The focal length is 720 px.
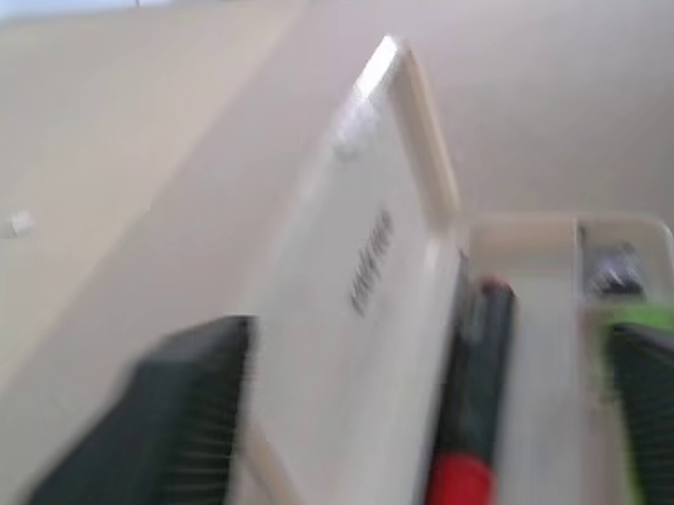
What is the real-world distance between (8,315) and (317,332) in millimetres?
251

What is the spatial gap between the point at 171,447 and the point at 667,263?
24.7 cm

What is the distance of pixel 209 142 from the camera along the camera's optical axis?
48.6cm

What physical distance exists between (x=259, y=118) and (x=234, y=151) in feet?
0.159

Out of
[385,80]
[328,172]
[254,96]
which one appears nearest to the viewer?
[328,172]

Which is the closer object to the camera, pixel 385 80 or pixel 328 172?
pixel 328 172

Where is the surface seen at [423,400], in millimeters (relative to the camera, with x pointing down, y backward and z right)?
(45, -212, 26)

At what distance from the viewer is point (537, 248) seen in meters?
0.297

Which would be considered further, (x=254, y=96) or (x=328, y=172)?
(x=254, y=96)

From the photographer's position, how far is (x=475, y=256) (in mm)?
299

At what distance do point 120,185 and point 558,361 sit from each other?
30.8 centimetres

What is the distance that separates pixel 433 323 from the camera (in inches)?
9.38

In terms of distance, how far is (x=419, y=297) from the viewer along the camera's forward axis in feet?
0.789

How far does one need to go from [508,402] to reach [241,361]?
154 millimetres

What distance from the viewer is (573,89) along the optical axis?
1.461ft

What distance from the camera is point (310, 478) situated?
0.145 m

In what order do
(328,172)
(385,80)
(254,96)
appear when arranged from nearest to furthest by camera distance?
(328,172), (385,80), (254,96)

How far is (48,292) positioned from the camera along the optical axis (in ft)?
1.208

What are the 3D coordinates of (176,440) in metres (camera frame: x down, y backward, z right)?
(0.019, -0.070, -0.016)

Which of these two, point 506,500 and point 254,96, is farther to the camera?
point 254,96

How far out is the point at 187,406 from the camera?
75 mm

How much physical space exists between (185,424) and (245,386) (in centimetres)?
3.0

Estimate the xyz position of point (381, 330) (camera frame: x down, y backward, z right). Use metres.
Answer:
(0.022, -0.204, 0.013)
